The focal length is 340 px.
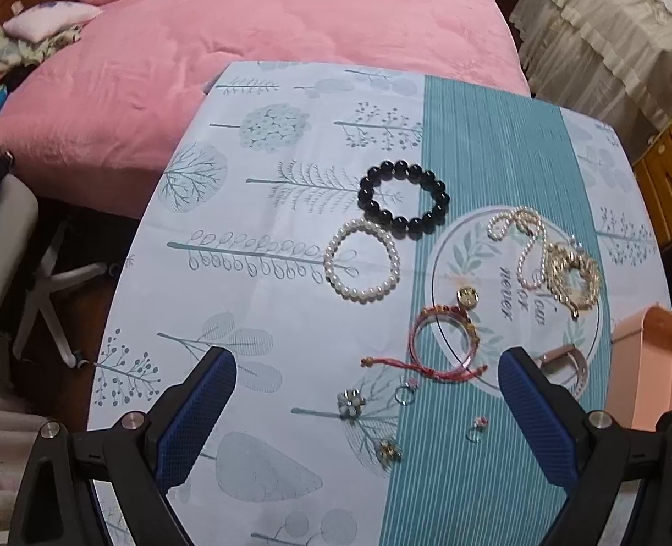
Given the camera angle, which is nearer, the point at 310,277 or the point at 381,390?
the point at 381,390

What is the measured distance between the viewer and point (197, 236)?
1.039 feet

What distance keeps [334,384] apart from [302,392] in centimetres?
2.7

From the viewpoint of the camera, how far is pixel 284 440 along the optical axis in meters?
0.25

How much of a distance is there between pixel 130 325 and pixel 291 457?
0.19 m

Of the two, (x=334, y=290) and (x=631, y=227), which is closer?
(x=334, y=290)

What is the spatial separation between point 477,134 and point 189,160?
1.162 ft

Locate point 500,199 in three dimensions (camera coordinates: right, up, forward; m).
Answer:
(0.180, 0.079, 0.334)

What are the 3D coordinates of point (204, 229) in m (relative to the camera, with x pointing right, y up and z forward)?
(-0.133, 0.042, 0.320)

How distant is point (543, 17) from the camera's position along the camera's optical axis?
115.4cm

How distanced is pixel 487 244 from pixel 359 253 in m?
0.13

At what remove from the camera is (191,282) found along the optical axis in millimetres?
298

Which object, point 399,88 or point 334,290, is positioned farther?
point 399,88

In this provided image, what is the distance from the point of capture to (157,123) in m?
0.58

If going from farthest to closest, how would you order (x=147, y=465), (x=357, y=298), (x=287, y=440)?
(x=357, y=298) > (x=287, y=440) > (x=147, y=465)

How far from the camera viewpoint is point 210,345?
0.28m

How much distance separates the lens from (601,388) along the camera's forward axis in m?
0.25

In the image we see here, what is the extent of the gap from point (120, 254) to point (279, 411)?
103.6cm

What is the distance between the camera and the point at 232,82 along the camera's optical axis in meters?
0.41

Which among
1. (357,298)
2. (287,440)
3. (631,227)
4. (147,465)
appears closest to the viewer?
(147,465)

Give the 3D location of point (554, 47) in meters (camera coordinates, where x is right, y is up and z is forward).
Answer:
(1.003, 1.052, 1.073)

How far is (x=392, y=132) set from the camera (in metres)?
0.37

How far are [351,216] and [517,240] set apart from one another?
174 mm
